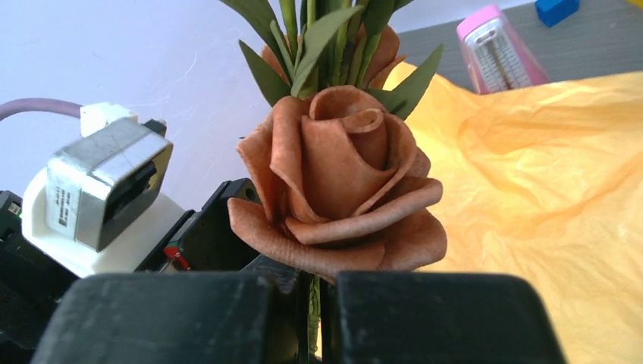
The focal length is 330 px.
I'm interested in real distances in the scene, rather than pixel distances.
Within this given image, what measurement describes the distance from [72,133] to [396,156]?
1.915ft

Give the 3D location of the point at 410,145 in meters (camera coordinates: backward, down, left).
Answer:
(-0.084, -0.009, -0.022)

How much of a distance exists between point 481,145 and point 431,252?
1.209 feet

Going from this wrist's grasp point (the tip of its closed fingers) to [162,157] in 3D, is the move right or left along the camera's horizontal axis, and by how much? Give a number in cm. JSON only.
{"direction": "left", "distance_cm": 6.6}

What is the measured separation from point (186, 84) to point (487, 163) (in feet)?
1.678

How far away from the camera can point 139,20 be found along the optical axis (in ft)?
1.729

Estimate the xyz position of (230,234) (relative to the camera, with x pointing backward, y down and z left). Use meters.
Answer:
(-0.184, 0.029, 0.052)

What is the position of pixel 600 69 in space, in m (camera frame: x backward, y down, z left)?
(-0.407, -0.142, -0.347)

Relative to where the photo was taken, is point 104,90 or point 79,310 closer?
point 79,310

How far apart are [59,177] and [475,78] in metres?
0.352

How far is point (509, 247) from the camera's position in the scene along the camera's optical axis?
0.357 meters

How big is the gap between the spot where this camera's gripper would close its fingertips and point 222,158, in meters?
0.549

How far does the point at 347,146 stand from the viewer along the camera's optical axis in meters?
0.080

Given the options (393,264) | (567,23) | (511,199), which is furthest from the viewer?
(567,23)

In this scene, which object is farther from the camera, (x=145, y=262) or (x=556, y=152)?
(x=556, y=152)

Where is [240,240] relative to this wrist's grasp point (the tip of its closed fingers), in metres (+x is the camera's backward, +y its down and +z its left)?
(-0.041, 0.016, 0.045)

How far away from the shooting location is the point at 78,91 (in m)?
0.496

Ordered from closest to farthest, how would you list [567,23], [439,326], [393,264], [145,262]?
[439,326]
[393,264]
[145,262]
[567,23]

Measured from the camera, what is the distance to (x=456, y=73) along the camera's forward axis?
0.561 meters

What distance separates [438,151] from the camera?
503 mm

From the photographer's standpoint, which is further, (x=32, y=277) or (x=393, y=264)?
(x=32, y=277)

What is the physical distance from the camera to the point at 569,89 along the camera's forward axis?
0.292 meters

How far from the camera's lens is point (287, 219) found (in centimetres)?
8.8

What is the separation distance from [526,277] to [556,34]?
35.9cm

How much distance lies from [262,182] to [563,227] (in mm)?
339

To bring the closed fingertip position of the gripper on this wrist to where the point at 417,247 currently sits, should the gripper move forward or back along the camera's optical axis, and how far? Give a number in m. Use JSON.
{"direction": "back", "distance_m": 0.064}

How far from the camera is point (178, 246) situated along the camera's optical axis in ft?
0.496
